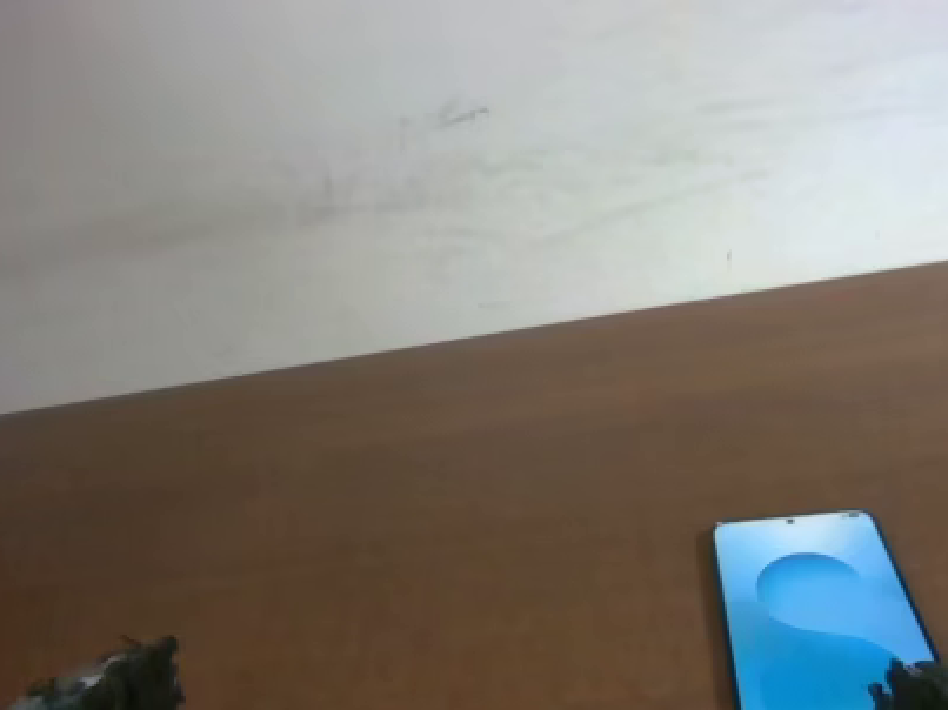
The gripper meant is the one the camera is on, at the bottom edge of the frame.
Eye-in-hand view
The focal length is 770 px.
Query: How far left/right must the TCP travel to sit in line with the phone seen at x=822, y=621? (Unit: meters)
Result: The left/right displacement of the phone seen at x=822, y=621 relative to the tool tip is 0.113 meters right.
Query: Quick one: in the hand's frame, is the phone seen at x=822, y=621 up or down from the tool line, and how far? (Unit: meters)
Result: The gripper's vertical error to the phone seen at x=822, y=621, expressed in its own frame, is 0.137 meters down.
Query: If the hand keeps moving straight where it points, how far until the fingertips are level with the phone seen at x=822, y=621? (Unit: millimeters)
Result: The fingertips would come level with the phone seen at x=822, y=621 after a forward move of 173 millimeters.
